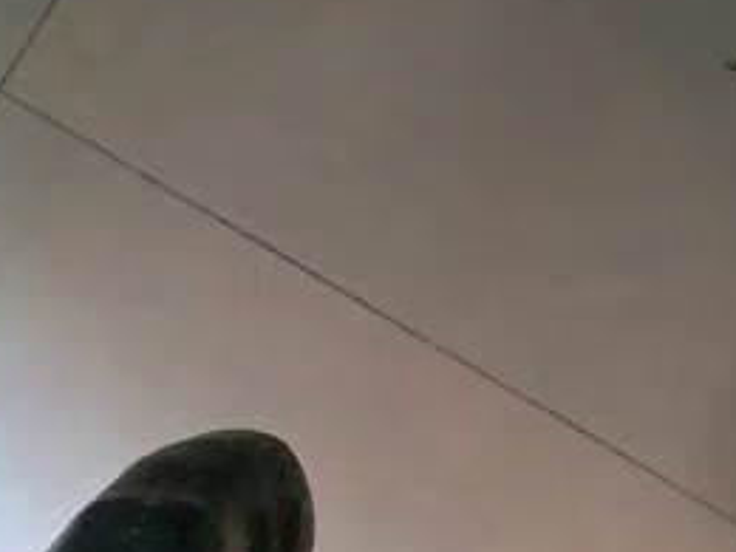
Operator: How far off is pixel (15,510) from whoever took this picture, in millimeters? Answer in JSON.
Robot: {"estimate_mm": 656}
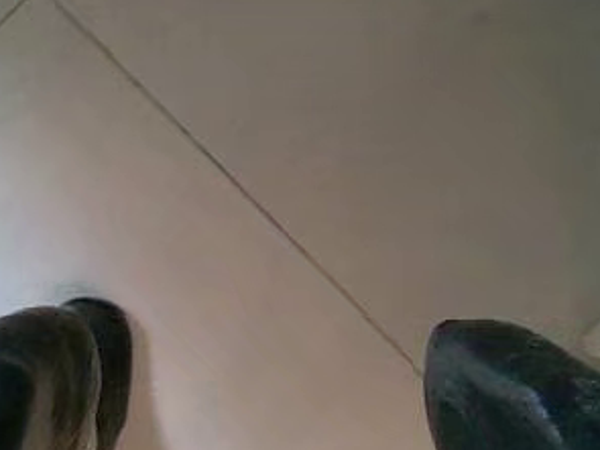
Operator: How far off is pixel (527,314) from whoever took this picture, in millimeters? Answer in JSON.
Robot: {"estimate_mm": 647}
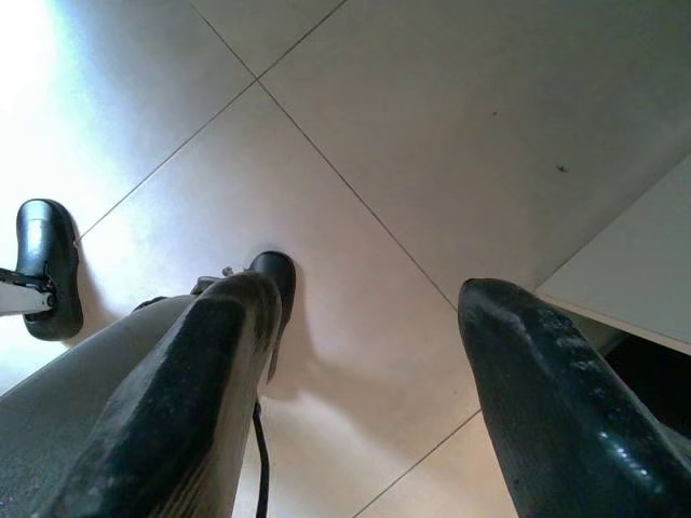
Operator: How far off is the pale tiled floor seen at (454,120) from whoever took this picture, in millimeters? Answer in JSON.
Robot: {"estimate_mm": 598}
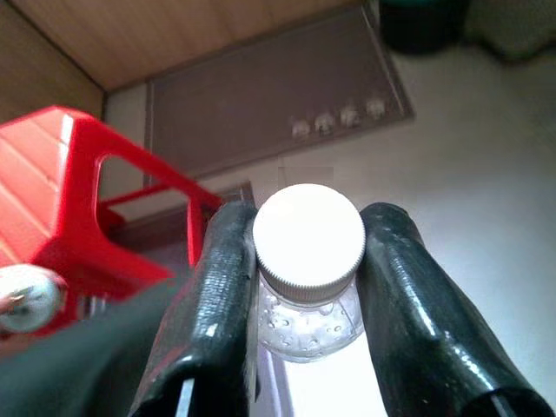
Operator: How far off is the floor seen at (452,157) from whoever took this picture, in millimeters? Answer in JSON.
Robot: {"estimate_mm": 829}
